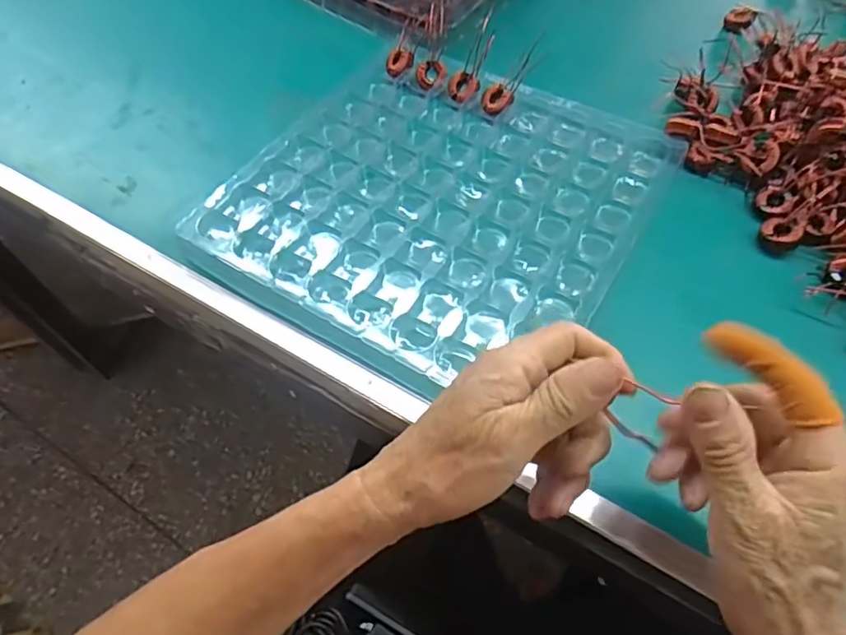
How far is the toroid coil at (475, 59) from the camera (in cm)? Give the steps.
Opposite edges: (491, 14), (447, 93)
Real span ≈ 8.1 cm
Apparent span = √((491 - 447)² + (93 - 14)²) = 90 px
Focal length ≈ 580 px
Distance from the camera = focal length × real span / apparent span = 580 × 8.1 / 90 = 52.2 cm
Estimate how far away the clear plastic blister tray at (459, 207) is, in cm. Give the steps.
Opposite edges: (255, 154), (598, 309)
Real span ≈ 29.0 cm
Apparent span = √((598 - 255)² + (309 - 154)²) = 376 px
Distance from the camera = focal length × real span / apparent span = 580 × 29.0 / 376 = 44.7 cm
